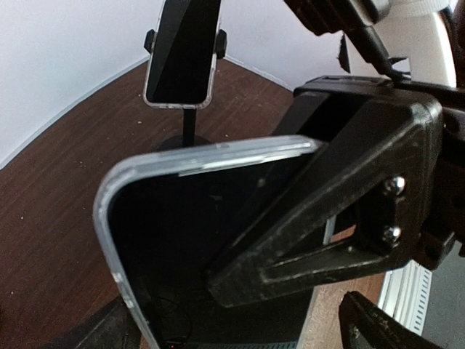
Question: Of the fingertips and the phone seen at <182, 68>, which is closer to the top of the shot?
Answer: The phone seen at <182, 68>

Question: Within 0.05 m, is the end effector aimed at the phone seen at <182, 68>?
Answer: No

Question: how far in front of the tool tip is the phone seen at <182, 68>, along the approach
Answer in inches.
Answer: 8.0

